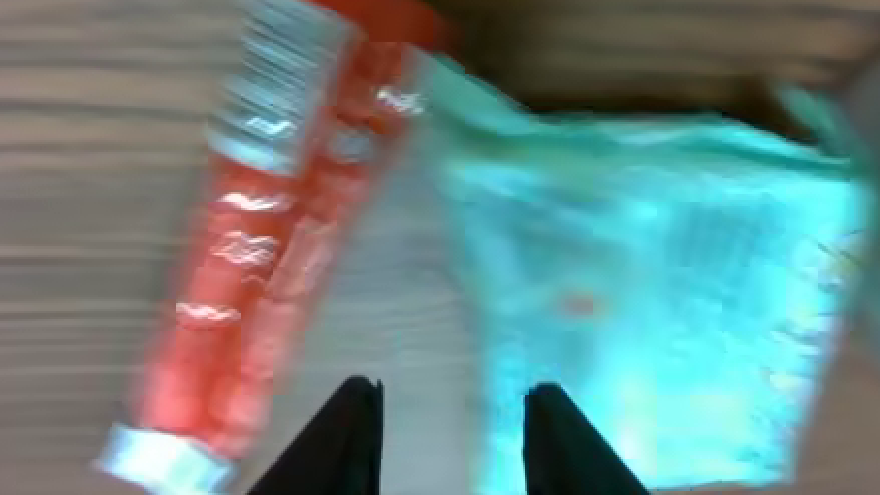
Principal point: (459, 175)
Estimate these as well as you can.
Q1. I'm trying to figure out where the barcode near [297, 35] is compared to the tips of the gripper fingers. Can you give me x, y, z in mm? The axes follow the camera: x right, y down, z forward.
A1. [-30, -61, 26]

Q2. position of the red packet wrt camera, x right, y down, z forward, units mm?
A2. [-23, -26, 121]

